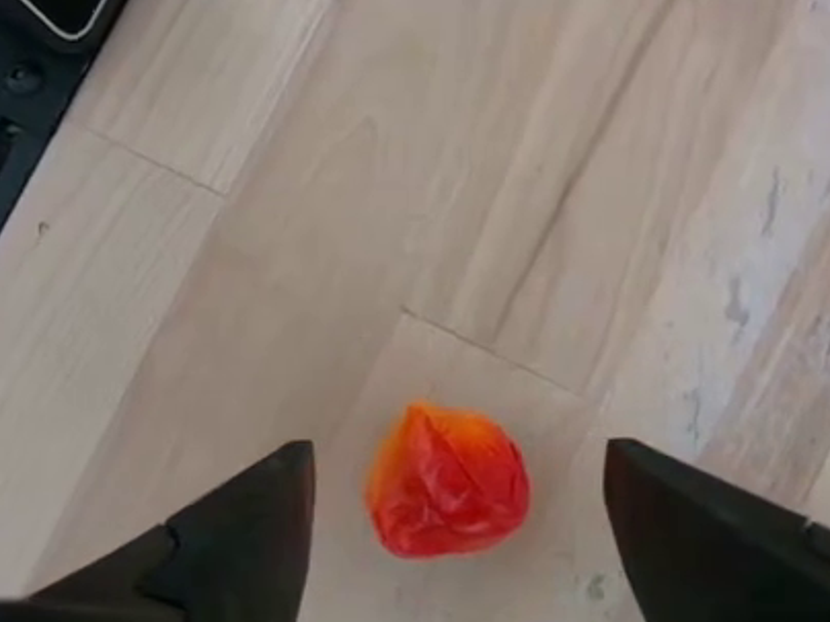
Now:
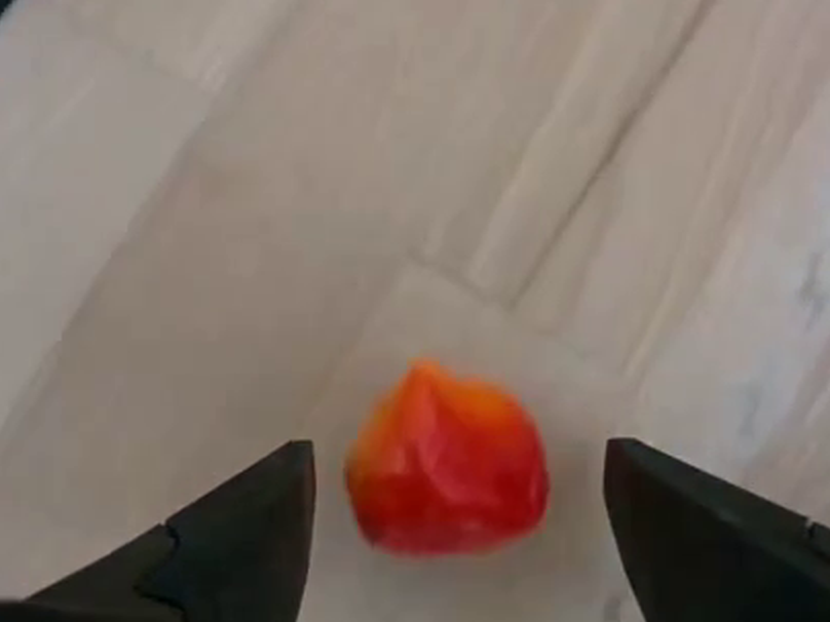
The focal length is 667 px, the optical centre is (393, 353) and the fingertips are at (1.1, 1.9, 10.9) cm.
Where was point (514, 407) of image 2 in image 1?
[495, 431]
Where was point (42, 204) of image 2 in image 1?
[95, 297]
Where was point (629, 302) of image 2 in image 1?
[585, 332]
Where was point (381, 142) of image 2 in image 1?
[369, 218]
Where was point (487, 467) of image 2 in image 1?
[476, 482]
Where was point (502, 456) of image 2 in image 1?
[487, 472]
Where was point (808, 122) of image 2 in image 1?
[718, 169]
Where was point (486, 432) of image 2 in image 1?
[473, 453]
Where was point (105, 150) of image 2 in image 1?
[143, 248]
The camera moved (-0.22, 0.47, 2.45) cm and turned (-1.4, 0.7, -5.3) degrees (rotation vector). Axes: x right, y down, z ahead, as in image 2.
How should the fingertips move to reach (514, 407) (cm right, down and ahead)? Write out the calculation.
In image 1: (495, 431)
Lens distortion: small
Corrected for the turn = (495, 431) rotated by (1.4, -0.7, 5.3) degrees = (480, 423)
Parallax in x = 480 - 514 = -34 px
Pixels from centre = 480 - 393 = 87 px
Depth = (focal length · move right - pixels from centre · move ahead) / parallax = (667 · (-0.22) - 87 · 2.45) / (-34) = (-146.74 - 213.15) / (-34) = -359.89 / (-34) = 10.6 cm
Right of the camera = (x - centre x) · depth / focal length = (514 - 393) · 10.6 / 667 = 1.9 cm
Down from the camera = (y - centre y) · depth / focal length = (407 - 353) · 10.6 / 667 = 0.9 cm
Offset = (right, down, depth) - fingertips = (1.9, 0.9, 10.6) - (1.1, 1.9, 10.9) = (0.8, -1.0, -0.3) cm
If I closed now, would that point be between the fingertips? maybe
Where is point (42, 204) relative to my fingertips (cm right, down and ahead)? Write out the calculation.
In image 1: (95, 297)
Lens distortion: small
Corrected for the turn = (95, 297) rotated by (1.4, -0.7, 5.3) degrees = (92, 252)
Parallax in x = 92 - 42 = 50 px
Pixels from centre = 92 - 393 = -301 px
Depth = (focal length · move right - pixels from centre · move ahead) / parallax = (667 · (-0.22) - (-301) · 2.45) / 50 = (-146.74 - (-737.45)) / 50 = 590.71 / 50 = 11.8 cm
Right of the camera = (x - centre x) · depth / focal length = (42 - 393) · 11.8 / 667 = -6.2 cm
Down from the camera = (y - centre y) · depth / focal length = (204 - 353) · 11.8 / 667 = -2.6 cm
Offset = (right, down, depth) - fingertips = (-6.2, -2.6, 11.8) - (1.1, 1.9, 10.9) = (-7.3, -4.5, 0.9) cm
If I closed now, would that point be between the fingertips? no
